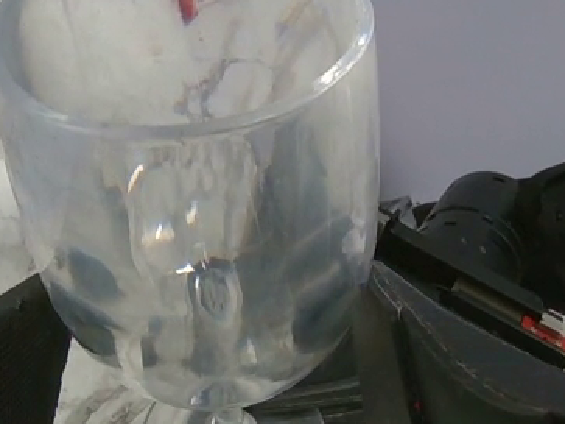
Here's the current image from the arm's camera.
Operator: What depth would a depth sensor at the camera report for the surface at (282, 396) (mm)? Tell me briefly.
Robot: Depth: 223 mm.
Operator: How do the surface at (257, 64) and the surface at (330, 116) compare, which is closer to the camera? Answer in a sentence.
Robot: It's the surface at (330, 116).
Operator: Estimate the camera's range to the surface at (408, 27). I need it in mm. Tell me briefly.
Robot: Roughly 700 mm from the viewpoint.
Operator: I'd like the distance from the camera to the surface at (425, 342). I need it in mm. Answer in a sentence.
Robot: It's about 94 mm away.
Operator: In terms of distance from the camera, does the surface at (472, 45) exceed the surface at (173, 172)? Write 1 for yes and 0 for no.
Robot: 1
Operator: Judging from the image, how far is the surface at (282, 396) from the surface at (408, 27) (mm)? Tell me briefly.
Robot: Close to 570 mm.
